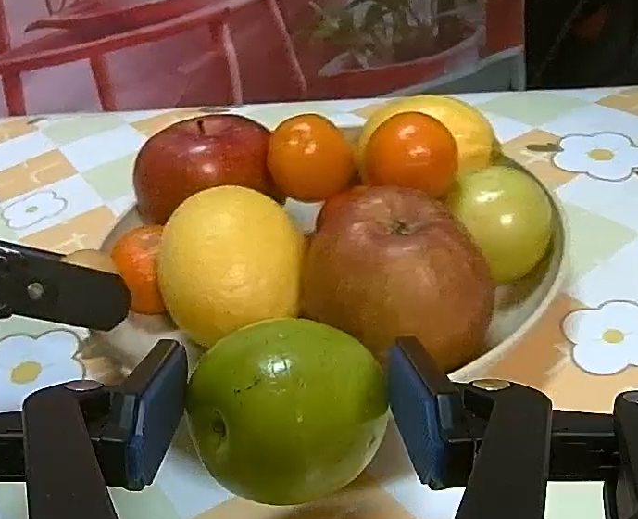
distance camera the spot at x=148, y=124
Spell it out.
four hundred seventy-two millimetres
distance camera the spot at x=252, y=355
Spell it out.
one hundred forty-two millimetres
distance camera the spot at x=286, y=186
Spell it out.
two hundred seventy-nine millimetres
distance camera the spot at x=474, y=101
Spell it out.
four hundred thirty-six millimetres
distance camera the spot at x=59, y=358
Spell it out.
two hundred seventy-five millimetres
distance camera the spot at x=220, y=267
Spell it out.
two hundred thirty-one millimetres
How far is the spot at x=286, y=186 away from the spot at x=59, y=358? Spell it out.
one hundred nineteen millimetres
